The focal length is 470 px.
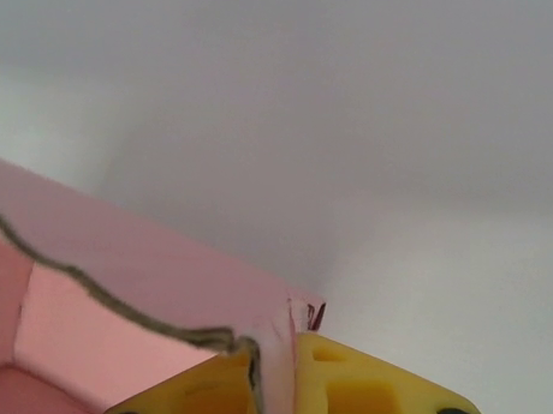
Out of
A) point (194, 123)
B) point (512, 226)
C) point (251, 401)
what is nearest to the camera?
point (251, 401)

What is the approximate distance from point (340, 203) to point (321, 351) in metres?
0.164

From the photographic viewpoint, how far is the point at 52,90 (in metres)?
0.286

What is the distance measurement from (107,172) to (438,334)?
0.195 m

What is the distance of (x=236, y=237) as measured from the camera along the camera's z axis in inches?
9.78

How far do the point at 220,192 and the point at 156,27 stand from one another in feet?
0.383

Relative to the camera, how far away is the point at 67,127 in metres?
0.278

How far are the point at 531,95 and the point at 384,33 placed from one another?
8.6 cm

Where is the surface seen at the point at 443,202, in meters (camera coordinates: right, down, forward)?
(0.084, -0.003, 0.236)

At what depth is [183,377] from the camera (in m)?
0.076

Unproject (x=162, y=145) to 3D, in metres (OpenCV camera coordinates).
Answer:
(-0.065, -0.035, 0.266)

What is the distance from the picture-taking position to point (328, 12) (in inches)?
10.62

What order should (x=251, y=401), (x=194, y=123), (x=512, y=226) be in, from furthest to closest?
(x=194, y=123) → (x=512, y=226) → (x=251, y=401)

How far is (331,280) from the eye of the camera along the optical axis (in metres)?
0.236

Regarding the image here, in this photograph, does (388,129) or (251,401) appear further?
(388,129)

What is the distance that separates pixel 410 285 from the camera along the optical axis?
0.230m

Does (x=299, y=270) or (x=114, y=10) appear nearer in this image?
(x=299, y=270)

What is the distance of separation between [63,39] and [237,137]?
13.8 cm

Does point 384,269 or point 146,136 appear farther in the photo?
point 146,136

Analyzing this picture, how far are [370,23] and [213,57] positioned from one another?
0.094 meters

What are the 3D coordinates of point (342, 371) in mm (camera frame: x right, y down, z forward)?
(10, 26, 76)

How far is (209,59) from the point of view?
0.900 ft

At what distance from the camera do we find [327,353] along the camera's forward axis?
84mm
